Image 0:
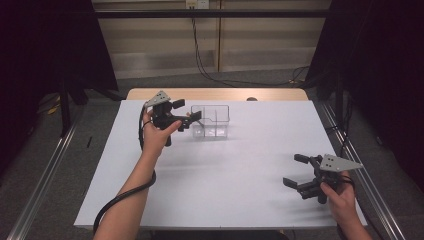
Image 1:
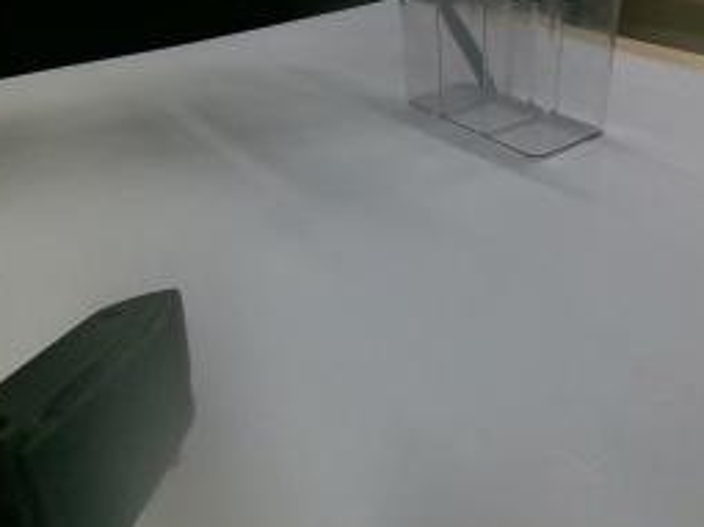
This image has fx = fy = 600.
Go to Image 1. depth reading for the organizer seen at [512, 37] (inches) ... 11.7
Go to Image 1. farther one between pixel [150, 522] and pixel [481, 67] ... pixel [481, 67]
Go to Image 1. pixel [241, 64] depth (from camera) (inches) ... 21.1
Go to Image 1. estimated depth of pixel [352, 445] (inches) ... 7.1
